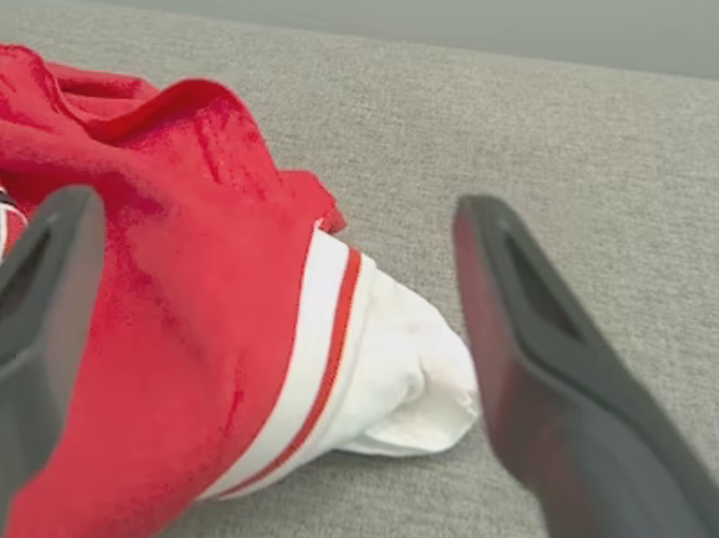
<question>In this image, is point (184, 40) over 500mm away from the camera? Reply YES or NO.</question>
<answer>NO.</answer>
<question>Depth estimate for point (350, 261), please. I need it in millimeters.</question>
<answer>216mm.</answer>
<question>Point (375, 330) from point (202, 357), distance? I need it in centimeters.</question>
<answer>4.7cm.</answer>
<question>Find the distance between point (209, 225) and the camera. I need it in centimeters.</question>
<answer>20.8cm.</answer>
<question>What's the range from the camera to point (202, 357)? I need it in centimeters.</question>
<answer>18.1cm.</answer>
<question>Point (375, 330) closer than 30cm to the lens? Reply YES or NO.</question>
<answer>YES.</answer>
